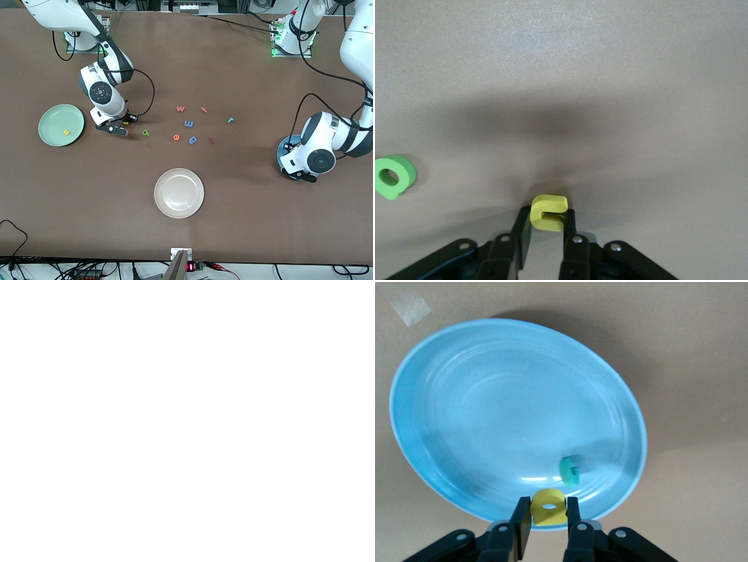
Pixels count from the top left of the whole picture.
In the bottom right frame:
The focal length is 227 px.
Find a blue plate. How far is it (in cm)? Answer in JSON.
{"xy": [462, 398], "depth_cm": 17.5}
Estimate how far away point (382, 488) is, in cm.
25.3
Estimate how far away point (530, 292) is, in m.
0.139
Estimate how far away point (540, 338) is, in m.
0.140
